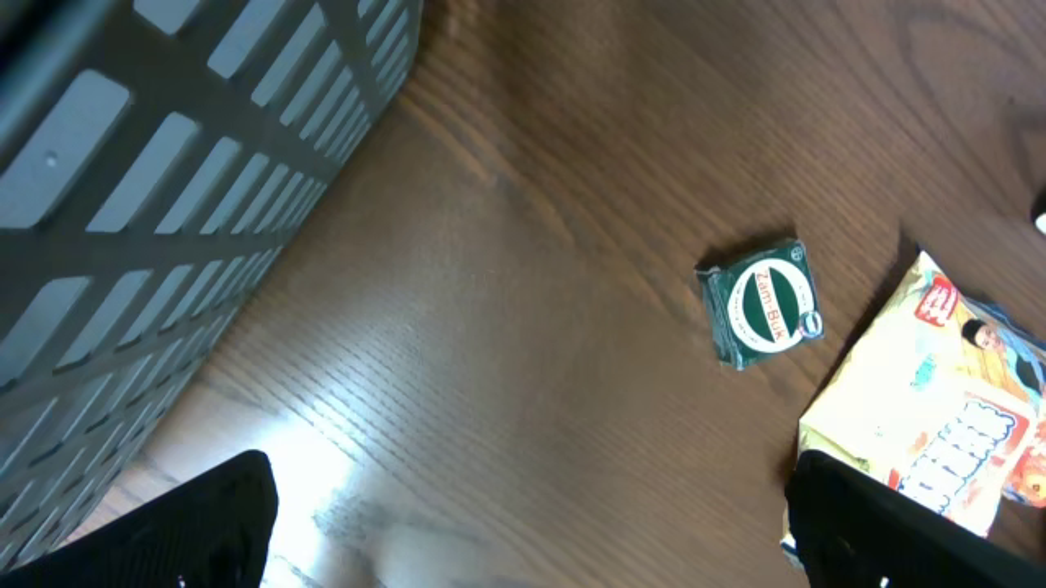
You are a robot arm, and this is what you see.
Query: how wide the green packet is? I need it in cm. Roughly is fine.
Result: 6 centimetres.
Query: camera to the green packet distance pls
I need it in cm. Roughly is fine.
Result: 31 centimetres.
